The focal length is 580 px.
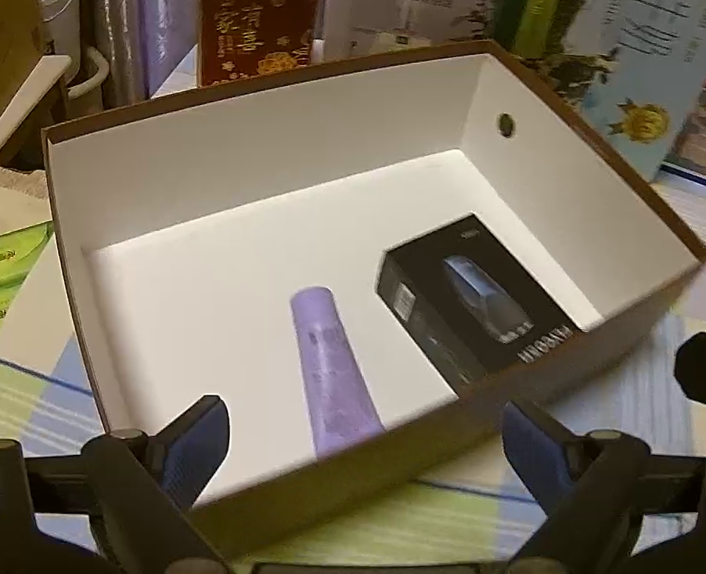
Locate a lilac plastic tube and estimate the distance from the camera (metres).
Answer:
(336, 375), 0.346 metres

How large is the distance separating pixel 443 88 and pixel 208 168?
196 mm

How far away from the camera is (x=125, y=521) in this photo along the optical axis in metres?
0.072

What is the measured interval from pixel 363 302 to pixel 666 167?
1.235 feet

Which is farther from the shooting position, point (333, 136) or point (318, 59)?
point (318, 59)

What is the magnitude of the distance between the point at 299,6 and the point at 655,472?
46.8 centimetres

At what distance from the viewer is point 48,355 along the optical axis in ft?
1.151

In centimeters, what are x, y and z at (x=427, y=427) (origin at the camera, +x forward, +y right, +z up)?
(24.6, 3.2, -6.1)

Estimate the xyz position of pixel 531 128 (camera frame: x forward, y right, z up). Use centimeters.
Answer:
(42.2, 13.7, 12.1)

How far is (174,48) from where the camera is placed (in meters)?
1.472

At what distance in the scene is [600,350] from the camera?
0.316 meters

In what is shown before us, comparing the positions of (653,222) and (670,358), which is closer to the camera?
(653,222)

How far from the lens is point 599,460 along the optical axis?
0.091 meters

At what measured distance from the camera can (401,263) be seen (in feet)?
1.223

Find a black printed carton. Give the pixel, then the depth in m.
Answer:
(473, 301), 0.359 m

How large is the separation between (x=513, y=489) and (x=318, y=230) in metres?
0.234

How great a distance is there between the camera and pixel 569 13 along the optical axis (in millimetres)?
403

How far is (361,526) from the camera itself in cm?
31.3

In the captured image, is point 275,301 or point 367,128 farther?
point 367,128
